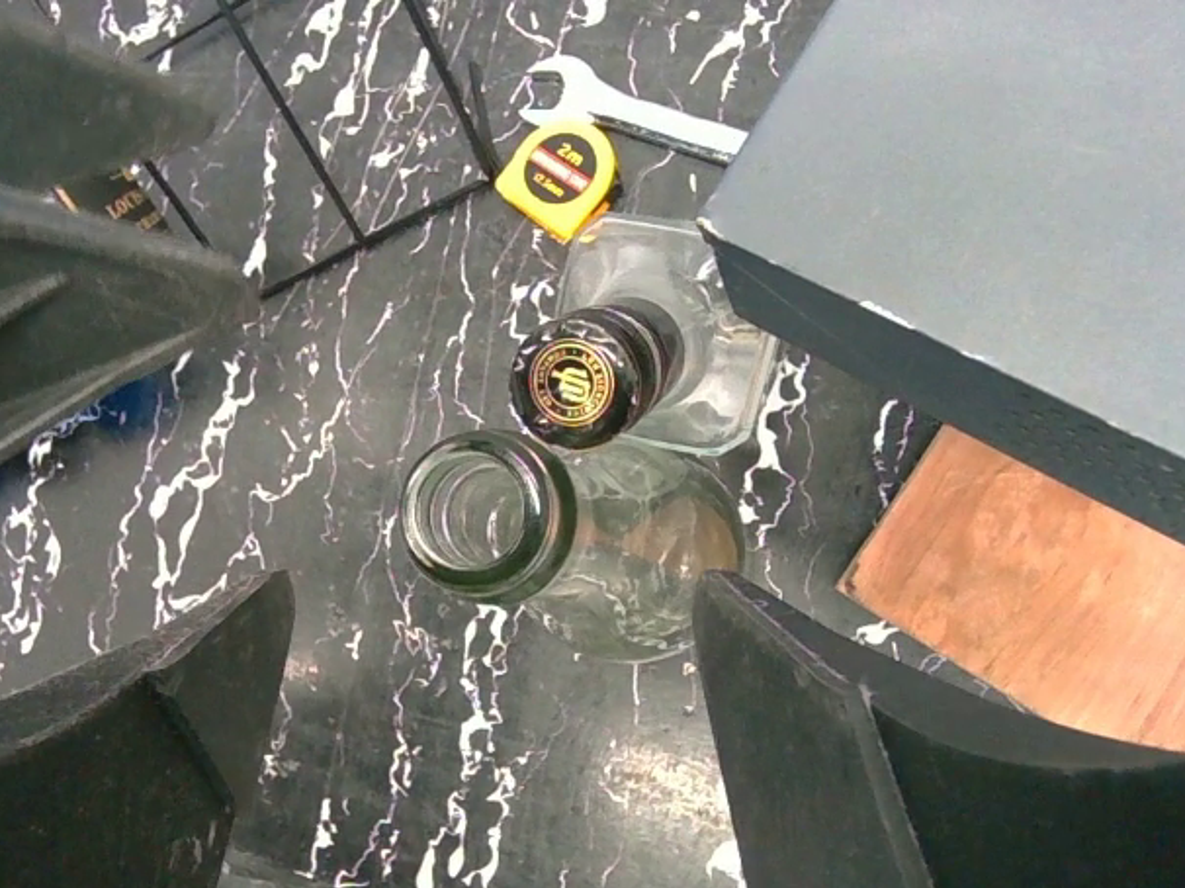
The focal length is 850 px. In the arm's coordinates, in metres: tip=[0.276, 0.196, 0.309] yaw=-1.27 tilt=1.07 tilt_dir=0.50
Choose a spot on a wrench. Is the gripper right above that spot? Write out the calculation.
Wrench: at (589, 102)
Spot straight below the gripper: (491, 586)
Offset right in the image ≈ -0.038 m (as if seen from straight overhead; perspective puts the point's pixel right of the landing spot)
Offset up in the image ≈ 0.270 m
Image right, in the arm's axes = (cos(yaw), sin(yaw)) = (cos(-1.27), sin(-1.27)) = (0.296, -0.955)
Image up, in the arm's axes = (-sin(yaw), cos(yaw)) = (0.955, 0.296)
Move = offset right * image right + offset up * image up = -0.038 * (0.296, -0.955) + 0.270 * (0.955, 0.296) = (0.247, 0.116) m
New position = tip + move = (0.276, 0.196) + (0.247, 0.116) = (0.523, 0.312) m
Length of the move = sqrt(0.247^2 + 0.116^2) = 0.273 m
Lined up (within 0.02 m)? 0.273 >= 0.02, so no
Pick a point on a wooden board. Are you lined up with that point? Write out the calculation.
Wooden board: at (1131, 636)
Spot straight below the gripper: (491, 586)
Offset right in the image ≈ 0.188 m
Offset up in the image ≈ -0.016 m
Image right, in the arm's axes = (cos(yaw), sin(yaw)) = (cos(-1.27), sin(-1.27)) = (0.296, -0.955)
Image up, in the arm's axes = (-sin(yaw), cos(yaw)) = (0.955, 0.296)
Move = offset right * image right + offset up * image up = 0.188 * (0.296, -0.955) + (-0.016) * (0.955, 0.296) = (0.040, -0.184) m
New position = tip + move = (0.276, 0.196) + (0.040, -0.184) = (0.316, 0.012) m
Length of the move = sqrt(0.040^2 + (-0.184)^2) = 0.188 m
Lined up (within 0.02 m)? 0.188 >= 0.02, so no
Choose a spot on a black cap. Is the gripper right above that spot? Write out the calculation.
Black cap: at (595, 360)
Spot straight below the gripper: (491, 586)
Offset right in the image ≈ 0.015 m
Offset up in the image ≈ 0.046 m
Image right, in the arm's axes = (cos(yaw), sin(yaw)) = (cos(-1.27), sin(-1.27)) = (0.296, -0.955)
Image up, in the arm's axes = (-sin(yaw), cos(yaw)) = (0.955, 0.296)
Move = offset right * image right + offset up * image up = 0.015 * (0.296, -0.955) + 0.046 * (0.955, 0.296) = (0.048, -0.001) m
New position = tip + move = (0.276, 0.196) + (0.048, -0.001) = (0.324, 0.195) m
Length of the move = sqrt(0.048^2 + (-0.001)^2) = 0.048 m
Lined up (within 0.02 m)? 0.048 >= 0.02, so no
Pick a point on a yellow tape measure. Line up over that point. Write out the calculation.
Yellow tape measure: at (554, 184)
Spot straight below the gripper: (491, 586)
Offset right in the image ≈ -0.056 m (as if seen from straight overhead; perspective puts the point's pixel right of the landing spot)
Offset up in the image ≈ 0.219 m
Image right, in the arm's axes = (cos(yaw), sin(yaw)) = (cos(-1.27), sin(-1.27)) = (0.296, -0.955)
Image up, in the arm's axes = (-sin(yaw), cos(yaw)) = (0.955, 0.296)
Move = offset right * image right + offset up * image up = -0.056 * (0.296, -0.955) + 0.219 * (0.955, 0.296) = (0.193, 0.118) m
New position = tip + move = (0.276, 0.196) + (0.193, 0.118) = (0.469, 0.314) m
Length of the move = sqrt(0.193^2 + 0.118^2) = 0.226 m
Lined up to begin with (within 0.02 m)? 0.226 >= 0.02, so no
